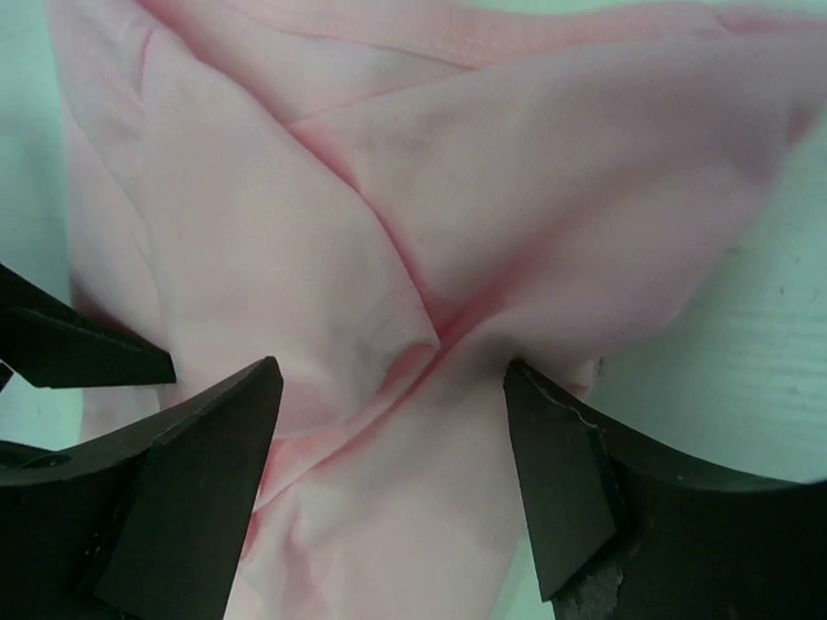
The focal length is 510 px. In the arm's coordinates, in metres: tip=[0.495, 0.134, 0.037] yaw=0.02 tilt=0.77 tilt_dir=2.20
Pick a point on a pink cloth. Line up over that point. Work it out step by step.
Pink cloth: at (328, 186)
Where the gripper would land: (419, 357)
Error right in the picture ~ -0.032 m
Error up in the picture ~ 0.053 m
Picture right, in the arm's axes = (cos(yaw), sin(yaw)) = (cos(0.02), sin(0.02)) = (1.000, 0.020)
Picture up, in the arm's axes = (-sin(yaw), cos(yaw)) = (-0.020, 1.000)
Move = error right * picture right + error up * picture up = -0.032 * (1.000, 0.020) + 0.053 * (-0.020, 1.000) = (-0.033, 0.052) m
New position = tip + move = (0.495, 0.134) + (-0.033, 0.052) = (0.462, 0.186) m
Length of the move = sqrt((-0.033)**2 + 0.052**2) = 0.062 m
Lined up before moving (within 0.02 m)? 0.062 >= 0.02, so no
